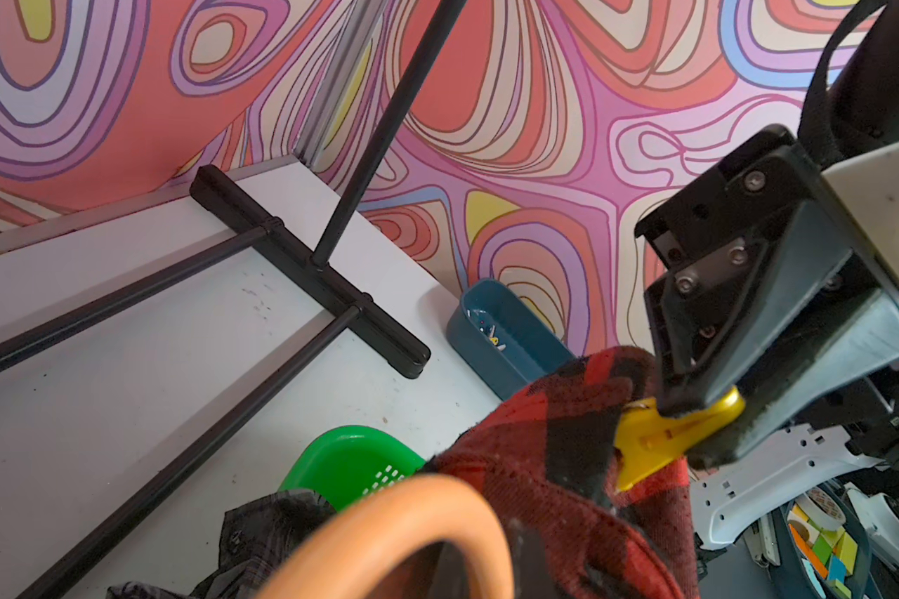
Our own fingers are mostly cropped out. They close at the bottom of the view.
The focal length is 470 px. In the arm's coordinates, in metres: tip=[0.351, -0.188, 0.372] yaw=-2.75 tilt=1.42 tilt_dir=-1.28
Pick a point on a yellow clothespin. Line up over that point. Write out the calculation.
Yellow clothespin: pixel (654, 440)
Spot straight below the gripper: below the picture
Error right in the picture ≈ 0.057 m
Error up in the picture ≈ 0.043 m
Picture right, in the arm's axes = (cos(yaw), sin(yaw)) = (cos(-2.75), sin(-2.75)) = (-0.924, -0.382)
Picture up, in the arm's axes = (-sin(yaw), cos(yaw)) = (0.382, -0.924)
Move = error right * picture right + error up * picture up = 0.057 * (-0.924, -0.382) + 0.043 * (0.382, -0.924) = (-0.036, -0.062) m
Goal = tip + move = (0.351, -0.188) + (-0.036, -0.062) = (0.315, -0.250) m
Length of the move = sqrt((-0.036)^2 + (-0.062)^2) = 0.072 m
Lined up before the move (within 0.02 m)? 0.072 >= 0.02, so no
